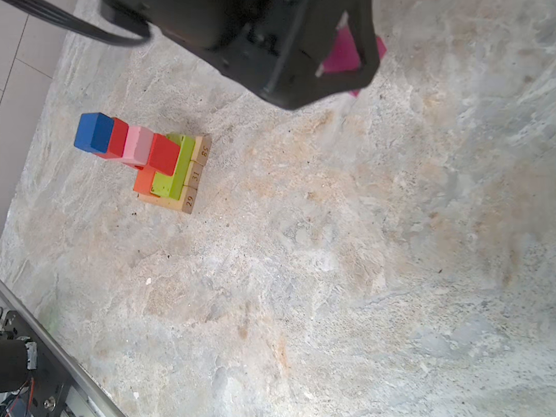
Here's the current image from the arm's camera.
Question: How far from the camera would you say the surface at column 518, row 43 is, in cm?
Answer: Roughly 24.3 centimetres.

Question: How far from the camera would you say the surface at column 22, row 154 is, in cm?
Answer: Roughly 65.3 centimetres.

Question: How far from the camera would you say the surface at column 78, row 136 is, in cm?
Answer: Roughly 30.4 centimetres.

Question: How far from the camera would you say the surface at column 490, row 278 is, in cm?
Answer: Roughly 21.4 centimetres.

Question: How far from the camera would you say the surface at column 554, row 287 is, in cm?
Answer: Roughly 19.9 centimetres.

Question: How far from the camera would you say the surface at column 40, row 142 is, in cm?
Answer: Roughly 59.0 centimetres.

